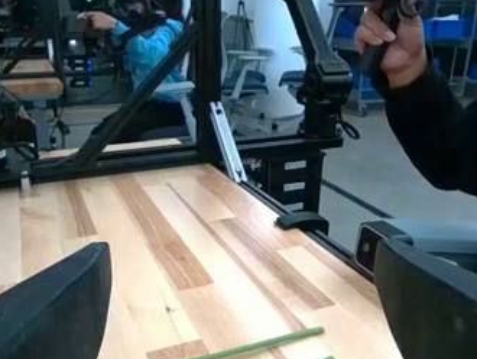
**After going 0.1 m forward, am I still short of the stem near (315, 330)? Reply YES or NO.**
YES

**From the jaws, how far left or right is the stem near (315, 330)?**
Right 8.4 cm

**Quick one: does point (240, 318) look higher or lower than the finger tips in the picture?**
Lower

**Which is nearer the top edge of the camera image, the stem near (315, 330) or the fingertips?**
The fingertips

